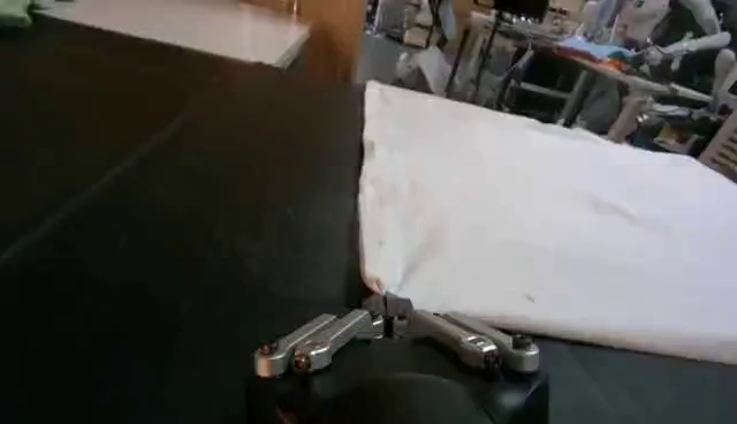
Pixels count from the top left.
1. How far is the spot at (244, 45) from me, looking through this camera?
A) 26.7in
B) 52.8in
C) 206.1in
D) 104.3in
A
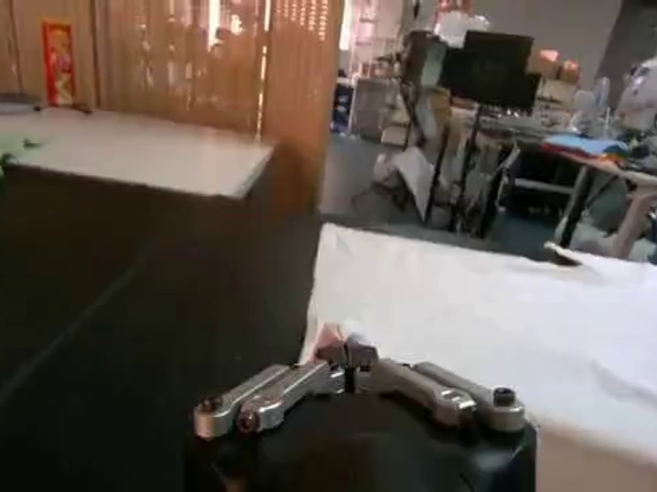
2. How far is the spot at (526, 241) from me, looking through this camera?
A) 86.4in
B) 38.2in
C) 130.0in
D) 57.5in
C
